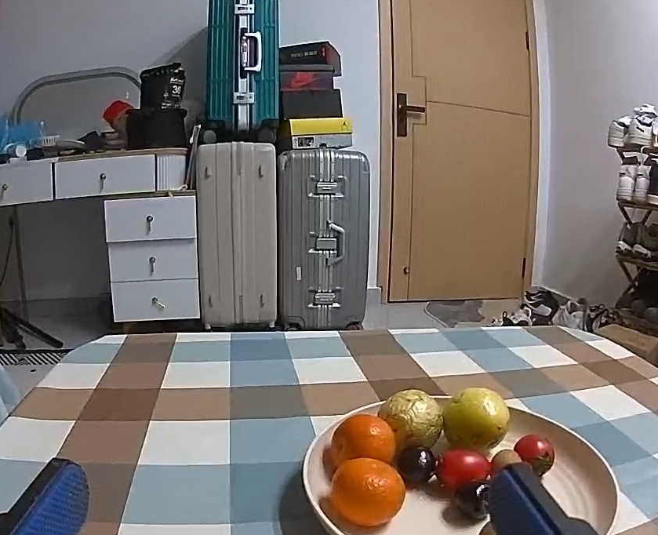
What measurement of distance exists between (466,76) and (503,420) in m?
2.84

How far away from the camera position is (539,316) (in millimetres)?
2392

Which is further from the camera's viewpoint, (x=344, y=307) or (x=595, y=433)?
(x=344, y=307)

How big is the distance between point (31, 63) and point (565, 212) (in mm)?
3195

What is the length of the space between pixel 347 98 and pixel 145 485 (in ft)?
8.40

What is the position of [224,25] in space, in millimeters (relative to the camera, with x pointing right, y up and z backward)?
(-450, 1125, -1986)

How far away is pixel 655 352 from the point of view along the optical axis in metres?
1.61

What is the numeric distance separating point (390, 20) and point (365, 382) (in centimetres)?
264.7

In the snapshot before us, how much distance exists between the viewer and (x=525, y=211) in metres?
2.95

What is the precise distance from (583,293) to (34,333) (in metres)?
3.00

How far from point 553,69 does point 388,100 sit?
4.015ft

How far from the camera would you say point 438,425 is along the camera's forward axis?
0.34m

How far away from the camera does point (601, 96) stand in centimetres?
236.2

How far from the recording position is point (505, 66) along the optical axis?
279.5cm

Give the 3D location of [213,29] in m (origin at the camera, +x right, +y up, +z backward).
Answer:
(-0.499, 1.106, -1.981)

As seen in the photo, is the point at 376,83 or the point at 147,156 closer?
the point at 147,156

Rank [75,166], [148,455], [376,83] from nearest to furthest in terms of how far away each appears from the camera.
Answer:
1. [148,455]
2. [75,166]
3. [376,83]

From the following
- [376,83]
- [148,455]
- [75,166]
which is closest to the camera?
[148,455]

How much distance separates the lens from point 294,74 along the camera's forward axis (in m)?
2.24

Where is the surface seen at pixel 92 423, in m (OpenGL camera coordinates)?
(-0.217, -0.140, -0.390)

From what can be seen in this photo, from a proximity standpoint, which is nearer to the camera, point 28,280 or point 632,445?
point 632,445

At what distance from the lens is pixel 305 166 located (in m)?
2.04

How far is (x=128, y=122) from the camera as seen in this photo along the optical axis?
2.02 metres
